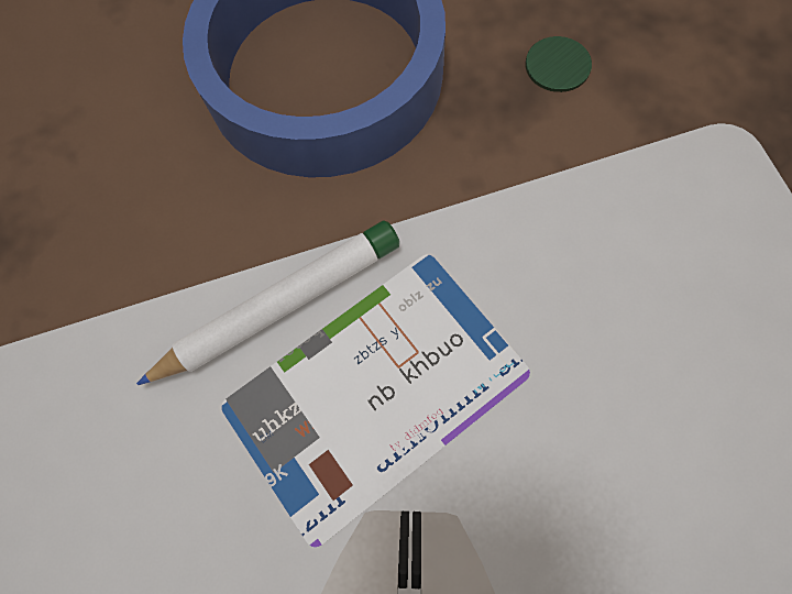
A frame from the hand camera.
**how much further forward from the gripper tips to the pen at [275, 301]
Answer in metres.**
Roughly 0.072 m.

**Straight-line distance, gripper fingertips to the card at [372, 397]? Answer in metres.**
Roughly 0.063 m.

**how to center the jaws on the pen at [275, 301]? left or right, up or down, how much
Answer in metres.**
Left 0.045 m and up 0.021 m.

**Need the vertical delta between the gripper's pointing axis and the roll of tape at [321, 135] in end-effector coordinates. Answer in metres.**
Up 0.071 m.

